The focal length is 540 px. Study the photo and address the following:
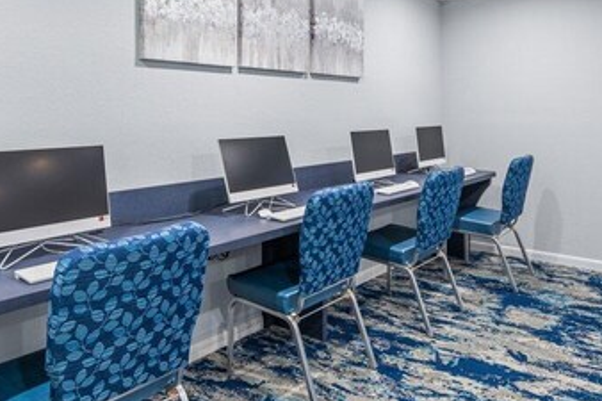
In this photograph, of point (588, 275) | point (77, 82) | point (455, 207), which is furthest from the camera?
point (588, 275)

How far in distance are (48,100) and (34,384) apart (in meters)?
1.16

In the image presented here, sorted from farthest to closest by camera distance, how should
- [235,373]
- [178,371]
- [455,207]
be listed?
[455,207]
[235,373]
[178,371]

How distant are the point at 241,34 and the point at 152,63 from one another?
0.63m

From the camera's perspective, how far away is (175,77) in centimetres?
278

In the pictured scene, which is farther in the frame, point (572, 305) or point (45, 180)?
point (572, 305)

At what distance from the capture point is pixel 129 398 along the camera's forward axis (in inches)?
67.3

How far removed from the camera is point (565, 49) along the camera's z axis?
14.8ft

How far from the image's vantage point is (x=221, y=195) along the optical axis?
122 inches

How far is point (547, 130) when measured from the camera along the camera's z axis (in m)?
4.68

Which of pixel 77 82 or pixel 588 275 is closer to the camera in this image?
pixel 77 82

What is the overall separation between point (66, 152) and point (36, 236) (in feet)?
1.15

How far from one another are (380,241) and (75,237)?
5.88ft

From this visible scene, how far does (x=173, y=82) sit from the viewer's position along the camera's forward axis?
278cm

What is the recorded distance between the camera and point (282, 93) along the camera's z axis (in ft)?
11.3

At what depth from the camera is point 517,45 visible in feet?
15.5

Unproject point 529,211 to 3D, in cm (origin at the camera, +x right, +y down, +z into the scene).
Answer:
(206, 7, 487)

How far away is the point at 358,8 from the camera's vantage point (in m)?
3.98

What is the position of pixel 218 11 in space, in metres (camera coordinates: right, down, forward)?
(-0.46, -1.06, 2.89)

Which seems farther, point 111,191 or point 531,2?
point 531,2

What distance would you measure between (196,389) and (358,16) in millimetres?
2792

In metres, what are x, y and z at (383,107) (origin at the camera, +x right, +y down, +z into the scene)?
(0.69, -0.79, 4.43)

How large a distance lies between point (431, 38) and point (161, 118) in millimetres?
3220
